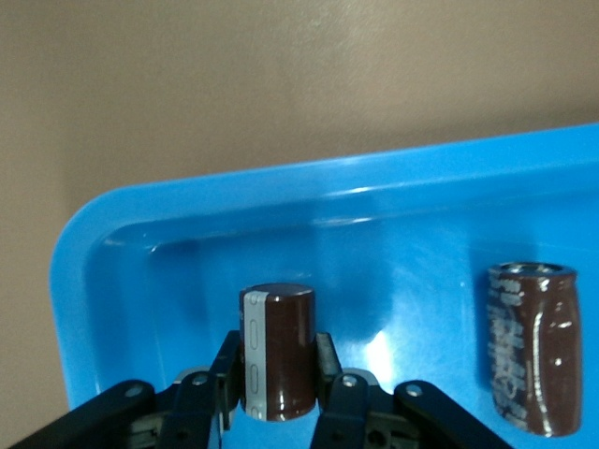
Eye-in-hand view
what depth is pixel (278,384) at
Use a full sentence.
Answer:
From the viewpoint of this photo, pixel (278,384) is 5.0 in away.
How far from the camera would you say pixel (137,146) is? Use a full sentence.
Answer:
In this image, the depth of pixel (137,146) is roughly 6.3 in.
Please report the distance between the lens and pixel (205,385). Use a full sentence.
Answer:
Pixel (205,385) lies at roughly 4.6 in from the camera.
